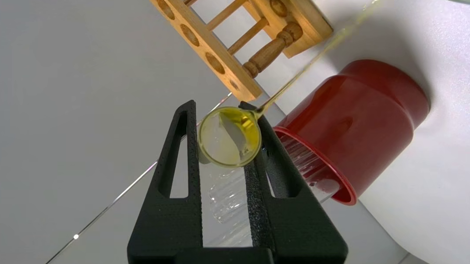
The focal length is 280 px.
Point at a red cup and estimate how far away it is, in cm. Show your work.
Pixel: (354, 121)
Endpoints: (321, 84), (392, 160)
Size in the image = sqrt((392 - 321)^2 + (160 - 84)^2) = 104 px
True size: about 7.4 cm
Depth = focal length * true size / size in the image = 280 * 7.4 / 104 = 19.9 cm
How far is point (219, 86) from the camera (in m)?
0.44
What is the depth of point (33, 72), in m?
0.40
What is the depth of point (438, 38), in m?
0.16
